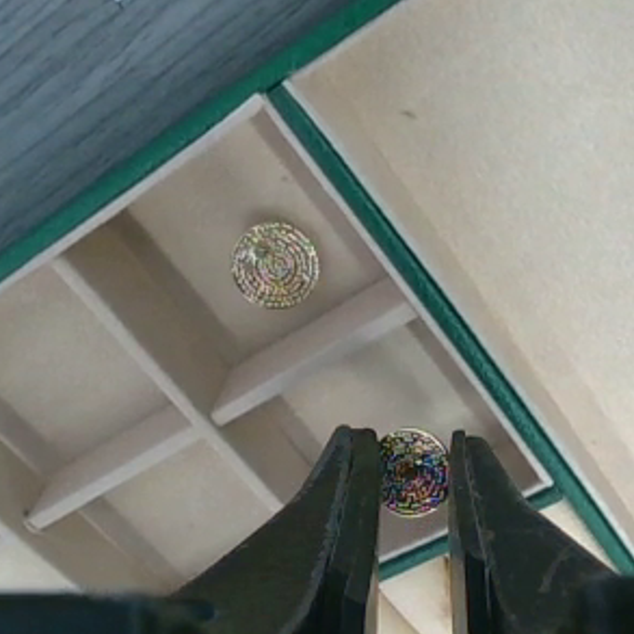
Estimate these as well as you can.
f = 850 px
Question: Quick check: width of the tiny round stud at (273, 256), in cm? Return JSON.
Answer: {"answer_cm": 1.6}

Question: What's the depth to the tiny round stud at (273, 256), in cm? Return JSON.
Answer: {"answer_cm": 15.2}

